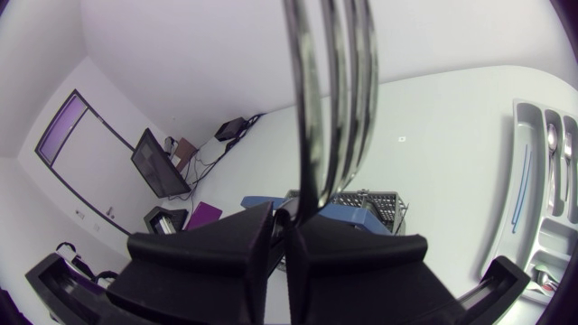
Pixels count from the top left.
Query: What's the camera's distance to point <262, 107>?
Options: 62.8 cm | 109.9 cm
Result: 109.9 cm
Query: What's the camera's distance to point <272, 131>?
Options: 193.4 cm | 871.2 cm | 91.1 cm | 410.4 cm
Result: 91.1 cm
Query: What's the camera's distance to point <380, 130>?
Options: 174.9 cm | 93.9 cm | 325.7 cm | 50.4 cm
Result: 50.4 cm
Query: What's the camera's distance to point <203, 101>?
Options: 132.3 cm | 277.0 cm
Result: 132.3 cm
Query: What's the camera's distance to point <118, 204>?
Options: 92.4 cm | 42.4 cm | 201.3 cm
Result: 201.3 cm
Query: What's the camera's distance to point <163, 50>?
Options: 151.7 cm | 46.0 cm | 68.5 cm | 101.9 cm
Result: 101.9 cm
